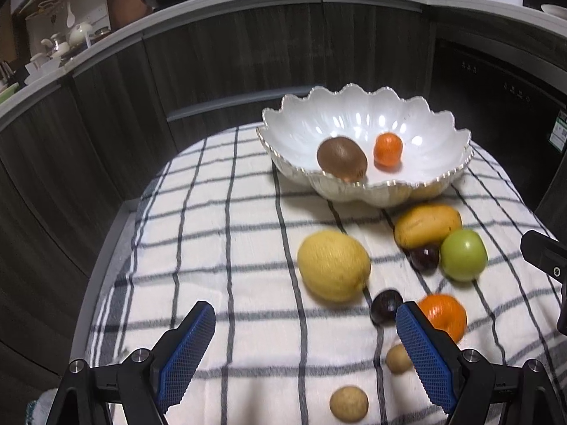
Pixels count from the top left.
Input: In this photo, would you say the small orange seen at (388,150) is down or up from the checked cloth seen at (226,244)?
Output: Up
Input: Tell me if the mango is up or down from the brown kiwi in this photo.
Output: Down
Input: Relative to the brown kiwi seen at (342,158), how far left/right, up/down and forward/back is the lemon seen at (333,271), using the camera's directions?
Output: 2.0cm to the left, 11.2cm down, 9.1cm back
Input: The checked cloth seen at (226,244) is where the mango has to end up. Which way does it move, left or right?
Output: Left
Input: Moving the brown kiwi horizontally to reach the green apple: right or left?
Output: Right
